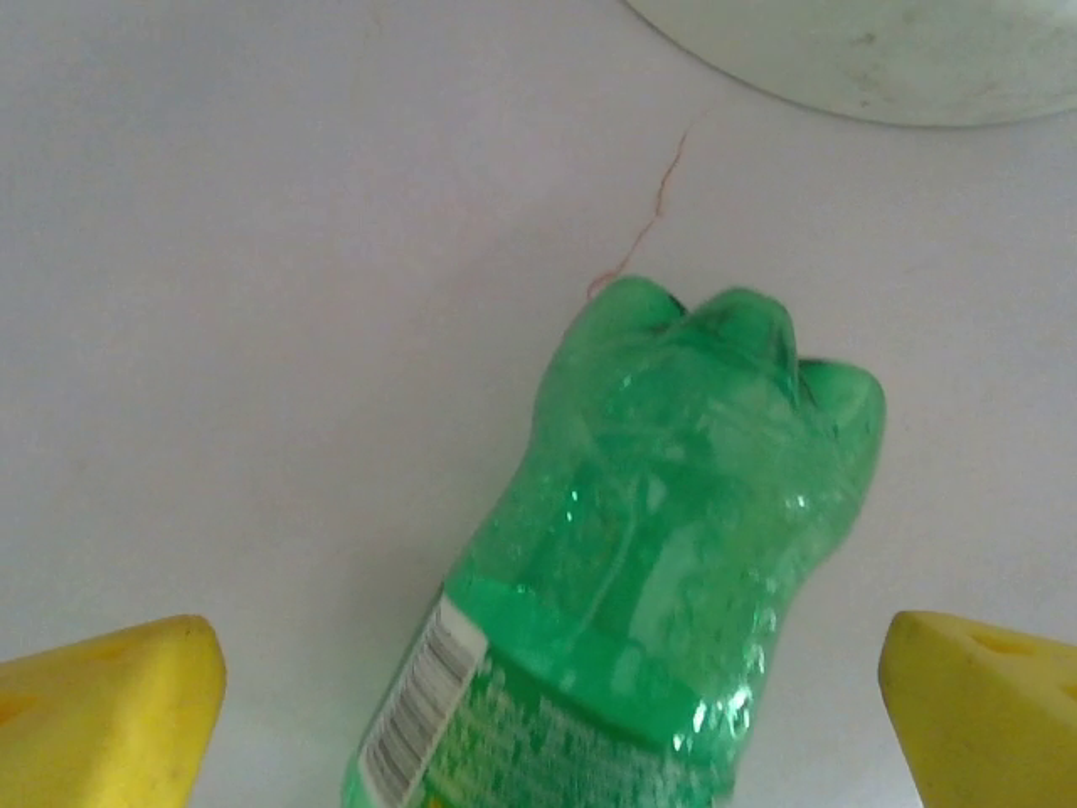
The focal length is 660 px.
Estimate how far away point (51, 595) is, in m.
0.155
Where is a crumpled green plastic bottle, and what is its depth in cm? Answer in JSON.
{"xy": [675, 520], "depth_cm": 10.0}
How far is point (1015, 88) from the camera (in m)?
0.148
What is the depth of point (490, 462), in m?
0.157
